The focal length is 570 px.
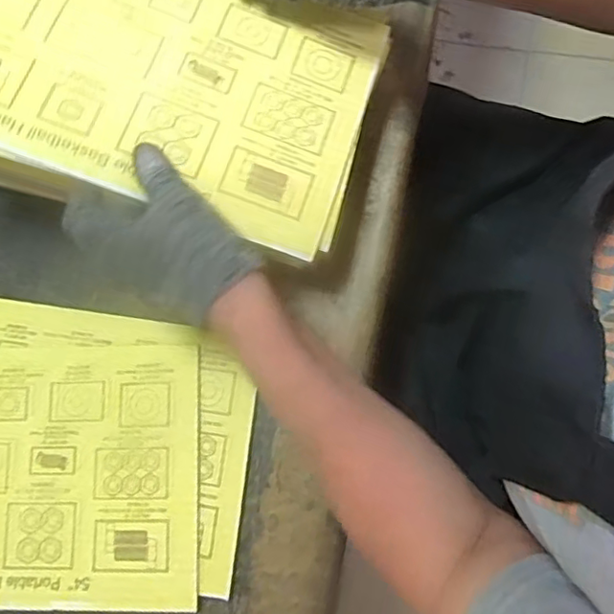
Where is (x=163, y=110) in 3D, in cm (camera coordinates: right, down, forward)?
(-9.3, -13.0, 35.5)

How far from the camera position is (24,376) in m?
0.446

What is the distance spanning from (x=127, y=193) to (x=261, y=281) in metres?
0.103

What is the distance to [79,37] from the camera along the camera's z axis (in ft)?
1.138

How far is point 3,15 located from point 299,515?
0.387 meters

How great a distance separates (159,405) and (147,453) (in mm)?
34

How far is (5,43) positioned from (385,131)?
27.0cm

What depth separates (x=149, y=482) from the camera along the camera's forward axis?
0.430 metres

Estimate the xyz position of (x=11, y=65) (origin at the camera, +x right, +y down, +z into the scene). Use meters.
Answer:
(-0.184, -0.153, 0.339)

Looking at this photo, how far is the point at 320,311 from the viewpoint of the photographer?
43.0 cm

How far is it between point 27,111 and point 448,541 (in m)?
0.348

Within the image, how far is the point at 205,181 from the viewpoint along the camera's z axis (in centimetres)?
35.8

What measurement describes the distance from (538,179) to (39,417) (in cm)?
44.3

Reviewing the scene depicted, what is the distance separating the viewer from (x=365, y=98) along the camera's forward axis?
37.8 centimetres

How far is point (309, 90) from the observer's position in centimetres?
37.3

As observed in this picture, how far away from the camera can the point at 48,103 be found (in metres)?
0.342

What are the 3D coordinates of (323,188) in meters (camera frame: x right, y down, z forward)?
(0.011, -0.082, 0.370)

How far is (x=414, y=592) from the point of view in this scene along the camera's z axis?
1.041 feet
